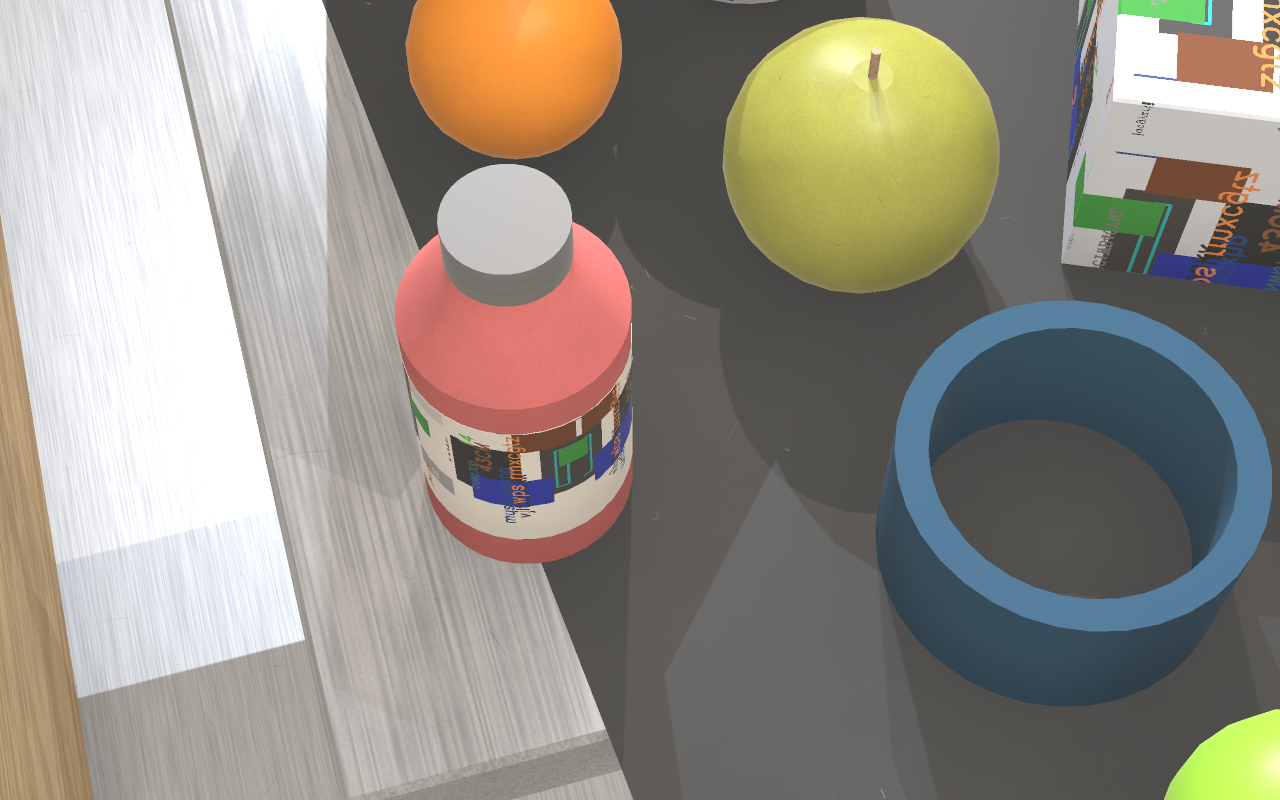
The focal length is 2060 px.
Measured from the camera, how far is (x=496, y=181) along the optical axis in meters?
0.464

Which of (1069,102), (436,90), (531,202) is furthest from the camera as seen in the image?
(1069,102)

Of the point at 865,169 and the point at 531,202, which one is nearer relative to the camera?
the point at 531,202

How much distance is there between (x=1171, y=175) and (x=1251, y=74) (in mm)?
34

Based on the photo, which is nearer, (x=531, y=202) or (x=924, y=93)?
(x=531, y=202)

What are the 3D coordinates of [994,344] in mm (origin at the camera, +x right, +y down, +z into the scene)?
(90, -14, 526)

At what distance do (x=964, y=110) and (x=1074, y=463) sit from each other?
0.101 m

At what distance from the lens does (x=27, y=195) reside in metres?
1.529

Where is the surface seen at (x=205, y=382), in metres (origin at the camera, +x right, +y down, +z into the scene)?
(-0.305, -0.012, 1.449)

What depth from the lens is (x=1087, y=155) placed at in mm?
568

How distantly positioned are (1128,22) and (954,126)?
0.053 metres

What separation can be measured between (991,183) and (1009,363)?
0.052 m

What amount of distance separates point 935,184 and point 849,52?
4.2cm

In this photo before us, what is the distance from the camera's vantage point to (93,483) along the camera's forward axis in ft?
4.623

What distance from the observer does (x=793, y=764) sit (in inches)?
20.50

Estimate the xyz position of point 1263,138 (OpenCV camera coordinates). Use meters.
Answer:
(0.161, -0.068, 0.533)

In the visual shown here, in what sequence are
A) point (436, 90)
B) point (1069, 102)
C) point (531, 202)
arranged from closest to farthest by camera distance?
point (531, 202) < point (436, 90) < point (1069, 102)

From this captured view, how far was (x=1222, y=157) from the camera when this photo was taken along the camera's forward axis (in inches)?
21.36

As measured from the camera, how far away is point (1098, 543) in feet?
1.809

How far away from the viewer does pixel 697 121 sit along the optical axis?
0.622 meters

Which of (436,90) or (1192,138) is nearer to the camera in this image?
(1192,138)

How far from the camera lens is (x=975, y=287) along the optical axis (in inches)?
23.31

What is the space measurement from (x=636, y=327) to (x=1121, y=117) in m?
0.145
